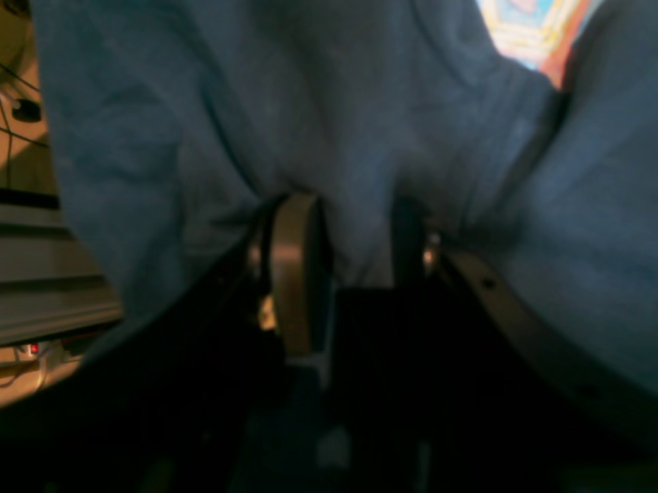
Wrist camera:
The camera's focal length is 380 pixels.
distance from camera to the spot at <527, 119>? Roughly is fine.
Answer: approximately 10 cm
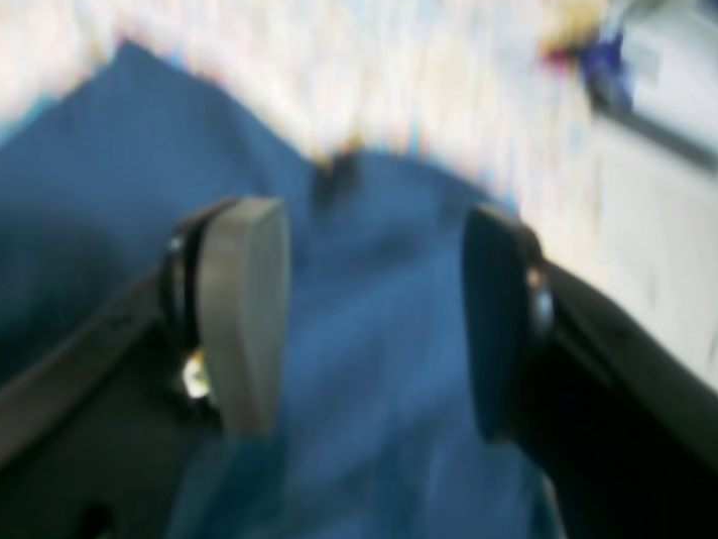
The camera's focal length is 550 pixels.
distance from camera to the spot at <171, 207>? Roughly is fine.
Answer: approximately 26 cm
